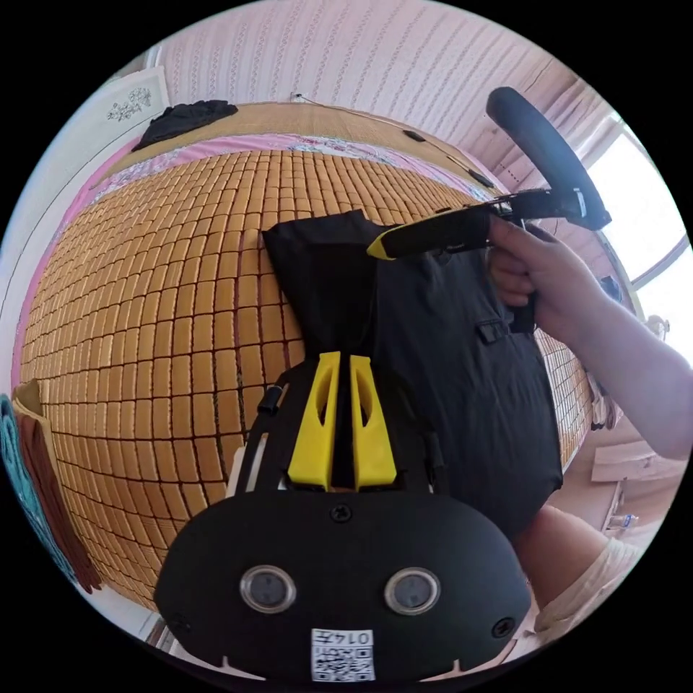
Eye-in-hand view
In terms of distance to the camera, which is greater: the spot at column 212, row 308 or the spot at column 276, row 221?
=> spot at column 276, row 221
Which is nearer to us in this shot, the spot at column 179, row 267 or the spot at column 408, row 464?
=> spot at column 408, row 464
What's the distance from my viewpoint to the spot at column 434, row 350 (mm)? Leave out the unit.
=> 238
